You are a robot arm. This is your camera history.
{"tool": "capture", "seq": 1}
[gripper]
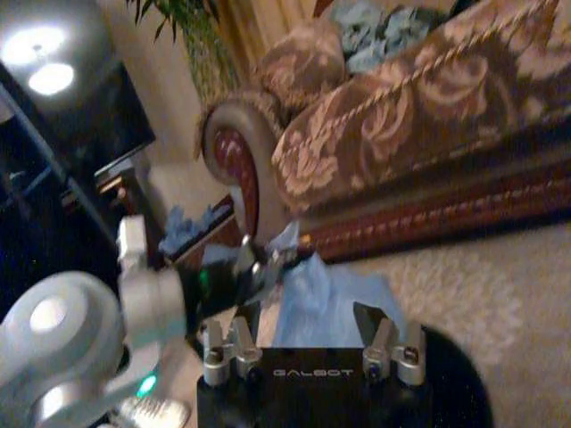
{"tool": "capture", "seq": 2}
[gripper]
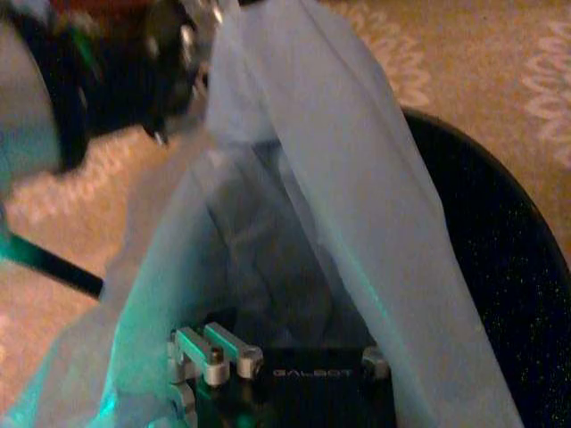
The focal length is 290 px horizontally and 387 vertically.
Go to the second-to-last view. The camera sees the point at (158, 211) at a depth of 243 centimetres.
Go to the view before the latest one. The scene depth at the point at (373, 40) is 125 centimetres.
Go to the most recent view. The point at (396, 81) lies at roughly 57 centimetres from the camera.
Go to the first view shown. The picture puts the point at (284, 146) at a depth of 92 centimetres.
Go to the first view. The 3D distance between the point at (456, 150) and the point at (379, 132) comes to 18 centimetres.
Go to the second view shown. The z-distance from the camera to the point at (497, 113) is 50 centimetres.
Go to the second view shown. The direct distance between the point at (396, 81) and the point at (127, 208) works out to 55 centimetres.
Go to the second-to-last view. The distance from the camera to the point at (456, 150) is 67 centimetres.
